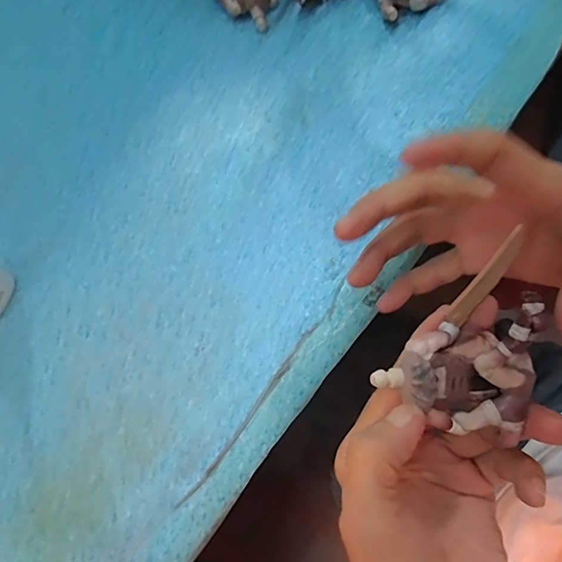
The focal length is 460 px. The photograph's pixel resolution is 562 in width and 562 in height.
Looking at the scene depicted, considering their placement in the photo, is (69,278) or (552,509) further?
(552,509)

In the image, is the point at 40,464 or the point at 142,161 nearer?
the point at 40,464

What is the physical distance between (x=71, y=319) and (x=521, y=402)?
0.227 metres

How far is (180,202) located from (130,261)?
0.044 metres

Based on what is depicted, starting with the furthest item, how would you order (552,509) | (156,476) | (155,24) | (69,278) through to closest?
(552,509), (155,24), (69,278), (156,476)

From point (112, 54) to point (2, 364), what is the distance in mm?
197

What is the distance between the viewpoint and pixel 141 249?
0.873 feet

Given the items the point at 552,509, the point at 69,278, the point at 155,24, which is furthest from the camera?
the point at 552,509

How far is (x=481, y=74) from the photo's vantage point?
0.274 meters

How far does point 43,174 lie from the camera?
280 mm

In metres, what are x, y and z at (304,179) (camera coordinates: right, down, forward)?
(0.014, -0.059, 0.267)

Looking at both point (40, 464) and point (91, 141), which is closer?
point (40, 464)

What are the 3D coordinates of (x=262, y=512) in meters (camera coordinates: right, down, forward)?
(-0.024, 0.303, 0.595)

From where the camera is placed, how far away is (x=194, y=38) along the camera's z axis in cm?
29.3

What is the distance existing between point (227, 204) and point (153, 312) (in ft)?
0.244

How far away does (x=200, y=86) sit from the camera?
0.286 meters

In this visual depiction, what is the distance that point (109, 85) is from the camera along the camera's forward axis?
0.289 metres

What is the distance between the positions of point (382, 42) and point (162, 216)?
171 mm

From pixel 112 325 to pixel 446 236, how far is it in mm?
184

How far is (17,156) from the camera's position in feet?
0.930

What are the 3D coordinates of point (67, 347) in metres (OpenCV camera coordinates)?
(-0.116, 0.037, 0.257)

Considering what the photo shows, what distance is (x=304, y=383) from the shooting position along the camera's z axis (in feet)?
0.795

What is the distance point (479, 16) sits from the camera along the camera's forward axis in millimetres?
284
